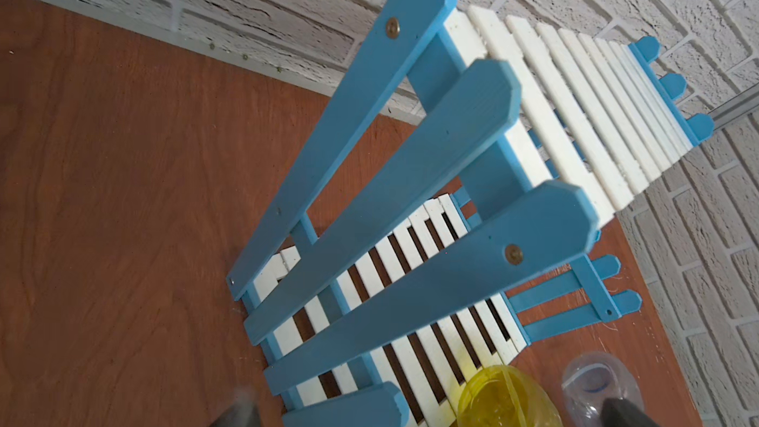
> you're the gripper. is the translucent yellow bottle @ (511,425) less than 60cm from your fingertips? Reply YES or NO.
YES.
